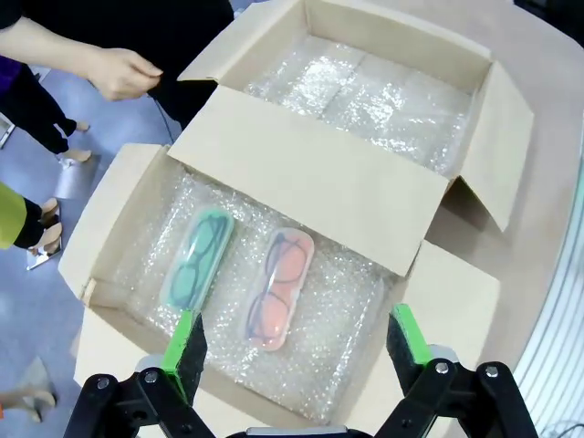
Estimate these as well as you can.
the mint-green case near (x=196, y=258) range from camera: 0.448 metres.
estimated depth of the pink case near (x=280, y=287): 0.447 metres.
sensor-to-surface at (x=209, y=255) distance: 0.444 metres.
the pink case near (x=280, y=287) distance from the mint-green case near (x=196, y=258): 0.124 metres.
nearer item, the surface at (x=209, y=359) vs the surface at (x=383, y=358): The surface at (x=383, y=358).
